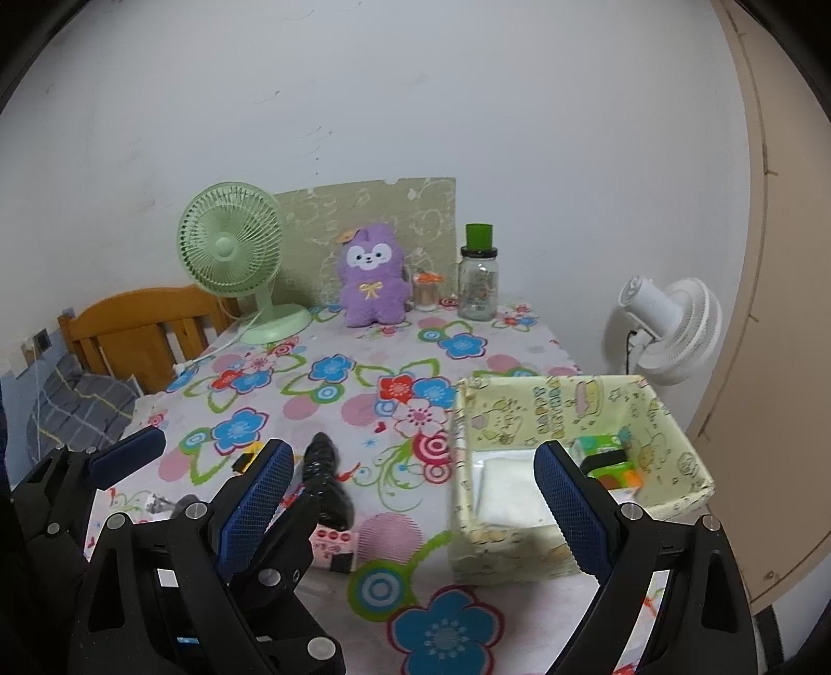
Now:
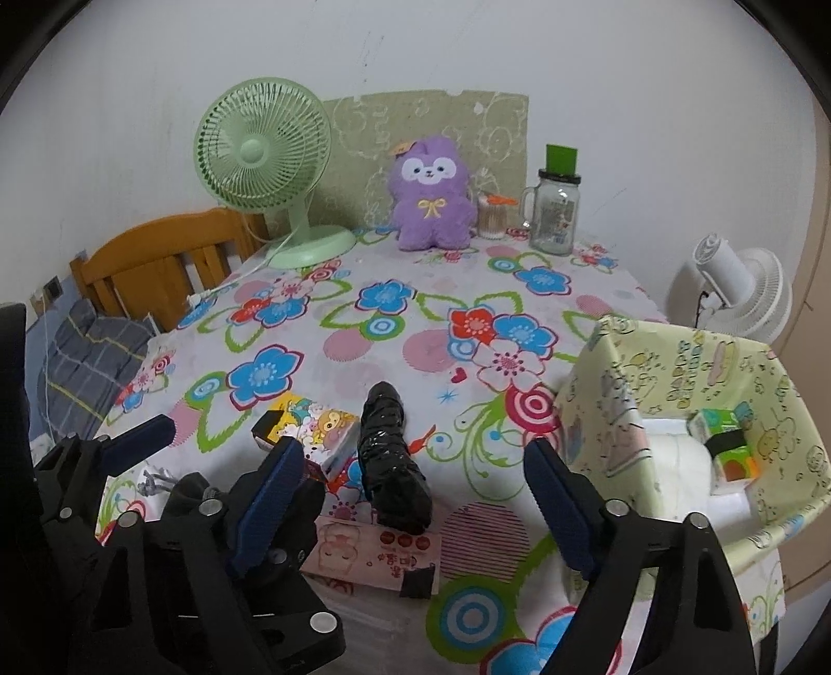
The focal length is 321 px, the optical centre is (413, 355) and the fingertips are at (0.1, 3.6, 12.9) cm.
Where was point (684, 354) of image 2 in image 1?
[541, 397]
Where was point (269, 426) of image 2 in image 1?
[244, 464]
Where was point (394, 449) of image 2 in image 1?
[323, 472]
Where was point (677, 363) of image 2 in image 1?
[537, 404]
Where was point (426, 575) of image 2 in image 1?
[347, 558]
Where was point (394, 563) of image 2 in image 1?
[325, 549]
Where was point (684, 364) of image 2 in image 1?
[545, 404]
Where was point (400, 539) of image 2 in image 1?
[330, 534]
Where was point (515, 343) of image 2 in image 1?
[427, 400]
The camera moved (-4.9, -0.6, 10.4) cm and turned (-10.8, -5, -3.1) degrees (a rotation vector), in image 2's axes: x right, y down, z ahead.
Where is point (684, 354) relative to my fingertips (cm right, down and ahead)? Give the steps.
Match in image 1: (541, 397)
Lens distortion: too large to triangulate
Depth ≈ 16.6 cm
Right of the camera ≈ 19.2 cm
Down from the camera ≈ -0.1 cm
From the fingertips = (right, down, depth) − fingertips = (19.2, -0.1, 16.6) − (0.1, 3.6, 12.9) = (19.1, -3.7, 3.7) cm
Is that point where the fingertips would close? no
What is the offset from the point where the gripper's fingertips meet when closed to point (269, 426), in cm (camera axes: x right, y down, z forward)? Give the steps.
Match in image 1: (244, 464)
Lens distortion: too large to triangulate
Depth ≈ 22.3 cm
Right of the camera ≈ -10.9 cm
Down from the camera ≈ 5.3 cm
From the fingertips = (right, down, depth) − fingertips = (-10.9, 5.3, 22.3) − (0.1, 3.6, 12.9) = (-11.0, 1.7, 9.4) cm
Is that point where the fingertips would close? no
